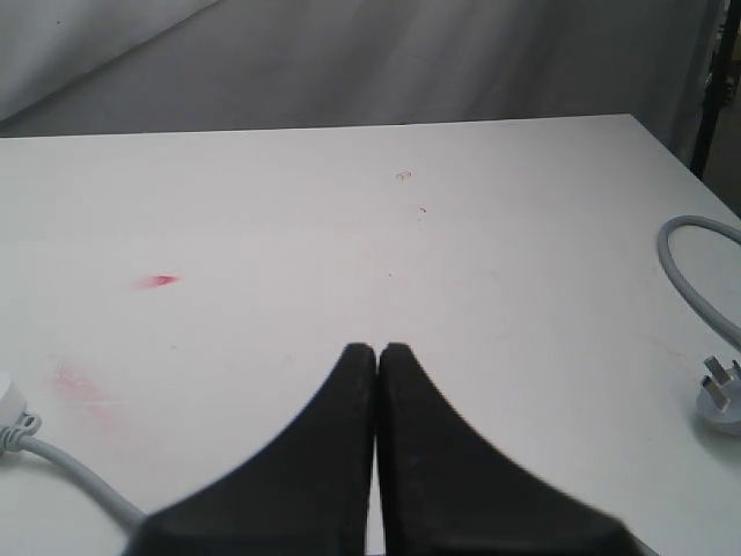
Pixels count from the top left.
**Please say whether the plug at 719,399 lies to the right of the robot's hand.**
yes

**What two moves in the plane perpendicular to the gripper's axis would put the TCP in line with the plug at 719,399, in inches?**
6.9 to the right, then 3.8 down

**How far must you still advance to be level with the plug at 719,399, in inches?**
5.7

